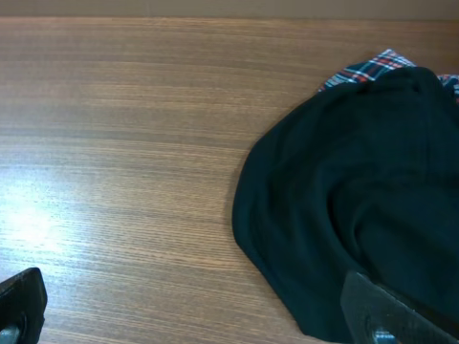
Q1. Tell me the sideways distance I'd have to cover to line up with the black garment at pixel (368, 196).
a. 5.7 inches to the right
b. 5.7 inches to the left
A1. a

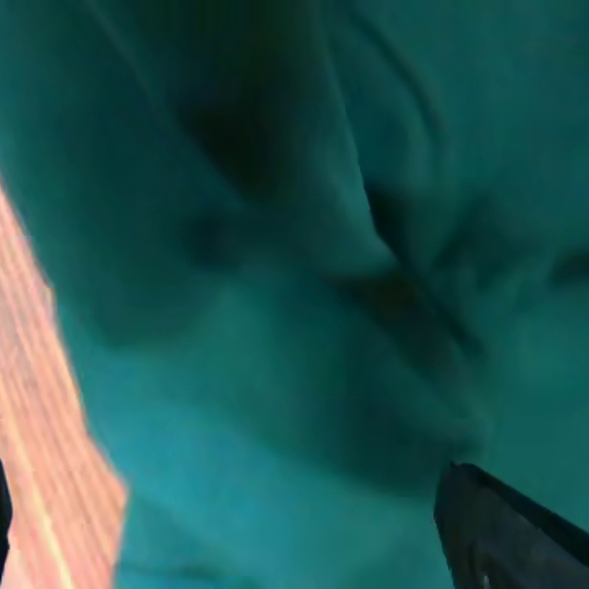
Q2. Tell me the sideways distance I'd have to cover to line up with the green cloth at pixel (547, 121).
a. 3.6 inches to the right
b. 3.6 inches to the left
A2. a

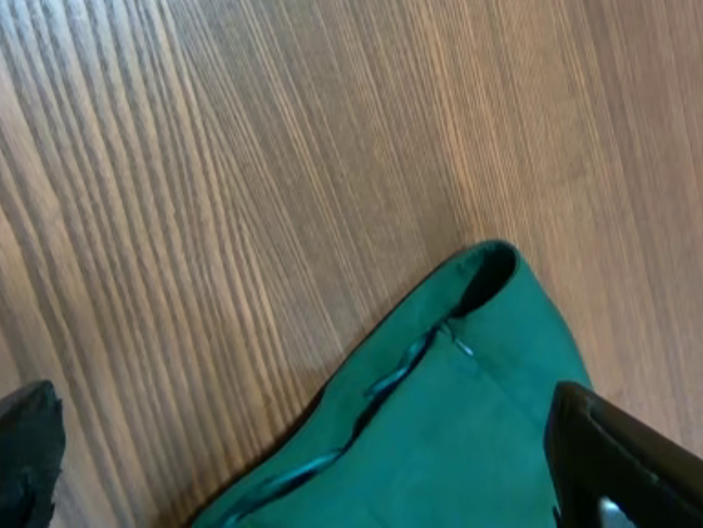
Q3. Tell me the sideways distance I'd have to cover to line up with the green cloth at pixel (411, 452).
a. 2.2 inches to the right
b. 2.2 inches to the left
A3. a

